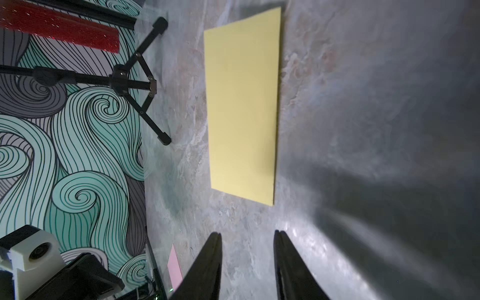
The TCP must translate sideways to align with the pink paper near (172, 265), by 16.6 cm to the left.
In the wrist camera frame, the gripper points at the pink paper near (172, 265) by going down.
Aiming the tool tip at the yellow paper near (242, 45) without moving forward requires 0.2 cm to the left and 9.5 cm up.
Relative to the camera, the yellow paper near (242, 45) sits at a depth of 12.1 cm.
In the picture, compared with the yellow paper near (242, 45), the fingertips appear lower.
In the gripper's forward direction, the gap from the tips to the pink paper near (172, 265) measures 16.8 cm.
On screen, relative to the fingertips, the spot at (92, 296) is lower.
